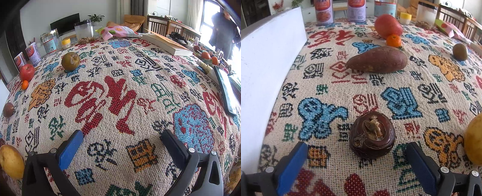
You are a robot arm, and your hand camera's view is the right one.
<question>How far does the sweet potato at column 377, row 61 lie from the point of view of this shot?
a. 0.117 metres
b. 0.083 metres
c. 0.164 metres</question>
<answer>c. 0.164 metres</answer>
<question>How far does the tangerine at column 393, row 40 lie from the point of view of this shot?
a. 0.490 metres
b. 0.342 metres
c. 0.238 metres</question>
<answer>c. 0.238 metres</answer>
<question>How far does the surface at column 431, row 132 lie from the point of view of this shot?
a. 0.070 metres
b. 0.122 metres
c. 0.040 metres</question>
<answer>b. 0.122 metres</answer>
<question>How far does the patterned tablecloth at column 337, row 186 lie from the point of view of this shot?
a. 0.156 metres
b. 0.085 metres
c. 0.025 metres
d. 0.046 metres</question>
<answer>b. 0.085 metres</answer>
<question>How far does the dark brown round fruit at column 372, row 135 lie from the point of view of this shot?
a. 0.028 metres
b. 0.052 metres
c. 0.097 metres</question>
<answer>c. 0.097 metres</answer>
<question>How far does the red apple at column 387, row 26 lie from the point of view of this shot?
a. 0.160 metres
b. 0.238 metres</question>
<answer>b. 0.238 metres</answer>
